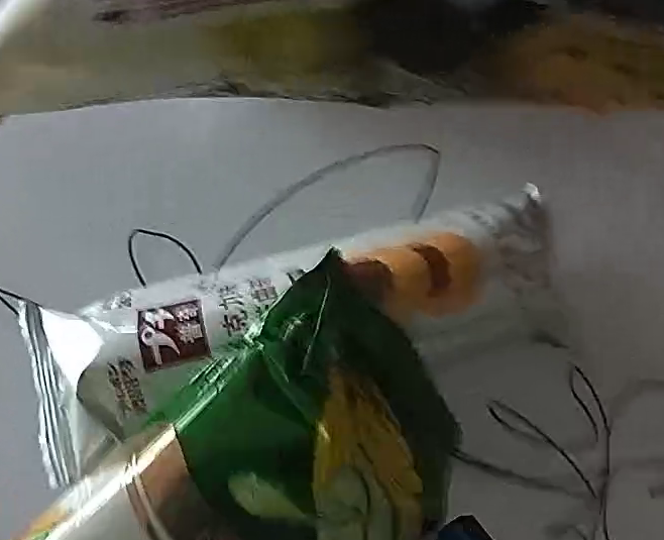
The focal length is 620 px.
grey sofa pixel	Not in the image.
range to the silver wrapper @ x=433, y=288	13.4 centimetres.
